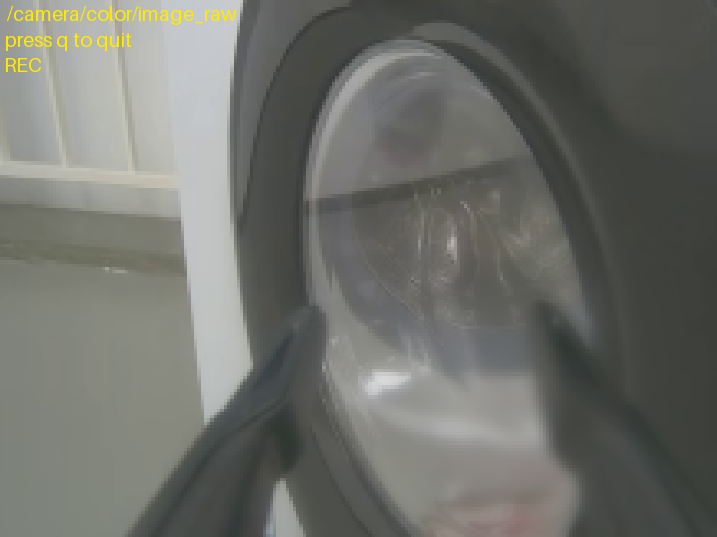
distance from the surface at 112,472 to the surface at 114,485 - 1.0 inches
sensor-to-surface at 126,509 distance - 27.1 inches
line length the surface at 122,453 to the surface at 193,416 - 4.4 inches
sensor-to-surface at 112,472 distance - 29.2 inches
